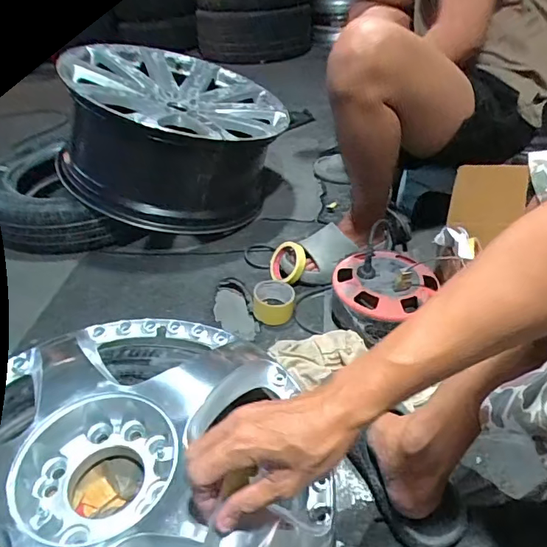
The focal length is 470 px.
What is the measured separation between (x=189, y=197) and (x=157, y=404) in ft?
2.43

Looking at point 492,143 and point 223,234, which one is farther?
point 223,234

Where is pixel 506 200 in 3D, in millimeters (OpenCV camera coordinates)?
(464, -144, 938)

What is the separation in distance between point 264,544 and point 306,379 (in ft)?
1.08

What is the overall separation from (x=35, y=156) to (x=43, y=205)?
1.403 feet

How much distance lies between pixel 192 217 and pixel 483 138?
0.67m

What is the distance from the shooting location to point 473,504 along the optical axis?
2.077 ft

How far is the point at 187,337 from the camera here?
0.62 meters

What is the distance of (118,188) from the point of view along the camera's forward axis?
110.7 centimetres

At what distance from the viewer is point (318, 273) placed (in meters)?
1.04

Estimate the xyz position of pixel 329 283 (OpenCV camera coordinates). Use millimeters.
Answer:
(122, 22, 1033)

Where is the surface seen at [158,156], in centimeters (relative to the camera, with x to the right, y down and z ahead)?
(-25.5, -26.0, 104.9)

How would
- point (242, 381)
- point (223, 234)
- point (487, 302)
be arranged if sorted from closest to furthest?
point (487, 302)
point (242, 381)
point (223, 234)

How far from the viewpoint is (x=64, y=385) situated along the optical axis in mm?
522

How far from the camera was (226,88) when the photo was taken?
135.6 centimetres

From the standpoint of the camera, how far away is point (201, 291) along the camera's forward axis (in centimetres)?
107.4

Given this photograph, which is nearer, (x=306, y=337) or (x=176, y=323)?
(x=176, y=323)

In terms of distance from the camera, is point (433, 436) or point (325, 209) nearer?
point (433, 436)

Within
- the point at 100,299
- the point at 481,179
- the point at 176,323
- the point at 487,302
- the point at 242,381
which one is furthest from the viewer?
the point at 100,299

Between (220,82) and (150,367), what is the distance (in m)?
1.00

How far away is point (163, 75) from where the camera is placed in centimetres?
133.0

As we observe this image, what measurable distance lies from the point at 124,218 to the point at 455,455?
0.87 m

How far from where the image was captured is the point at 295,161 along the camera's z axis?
1.64m
